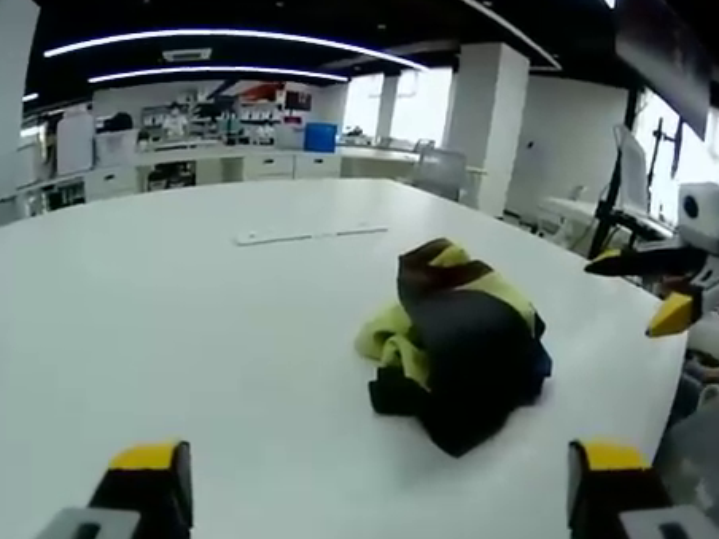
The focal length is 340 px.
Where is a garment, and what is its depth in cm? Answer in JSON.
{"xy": [460, 353], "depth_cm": 20.3}
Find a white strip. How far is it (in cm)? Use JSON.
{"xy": [318, 75], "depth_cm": 538.4}
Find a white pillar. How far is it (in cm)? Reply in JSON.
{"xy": [492, 78], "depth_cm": 329.4}
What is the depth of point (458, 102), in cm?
378.3
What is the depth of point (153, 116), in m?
4.22
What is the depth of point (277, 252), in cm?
49.9
